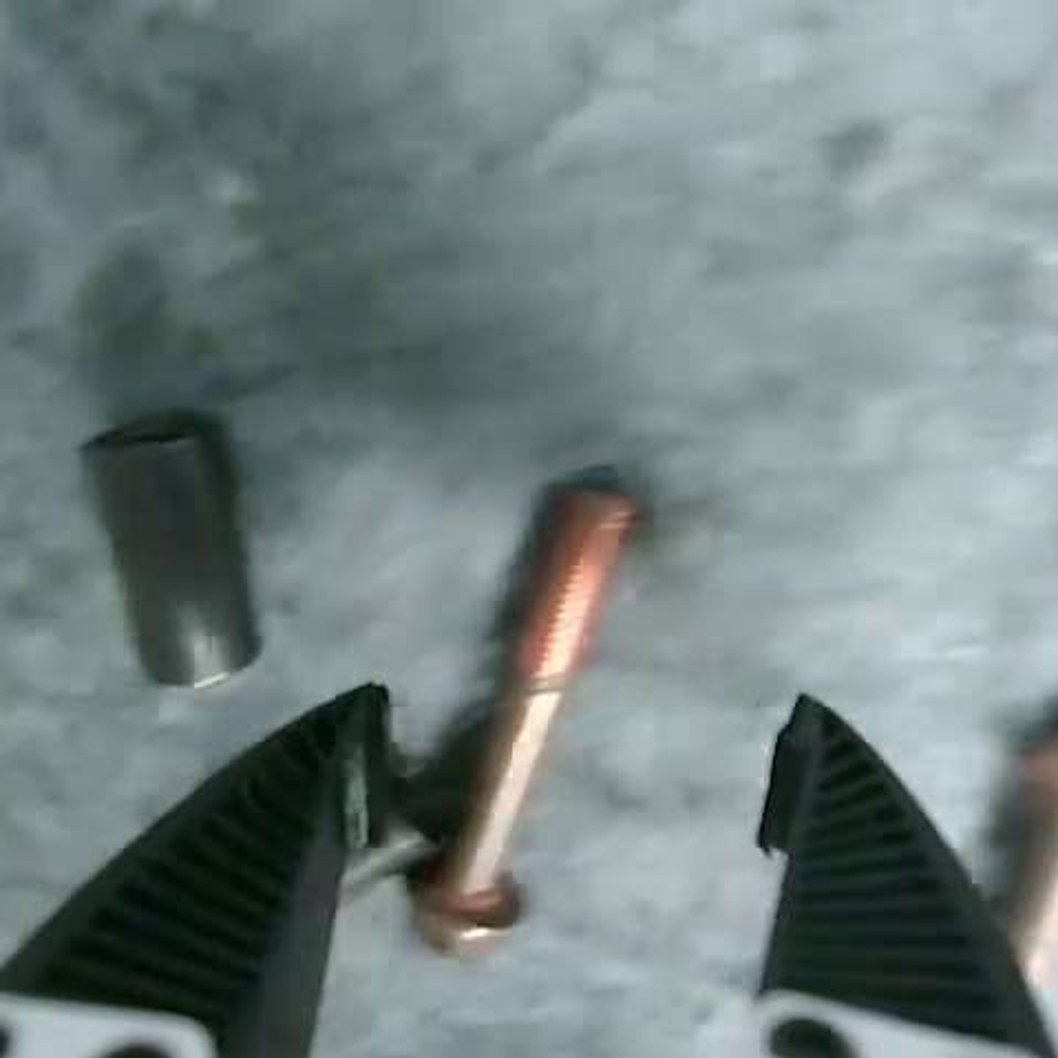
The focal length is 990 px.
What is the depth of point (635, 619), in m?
0.142
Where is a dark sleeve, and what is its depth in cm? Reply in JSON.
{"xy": [173, 551], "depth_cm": 13.0}
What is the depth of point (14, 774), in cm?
15.4
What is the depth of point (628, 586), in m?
0.140
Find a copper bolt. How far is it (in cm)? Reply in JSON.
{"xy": [533, 652], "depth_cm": 13.8}
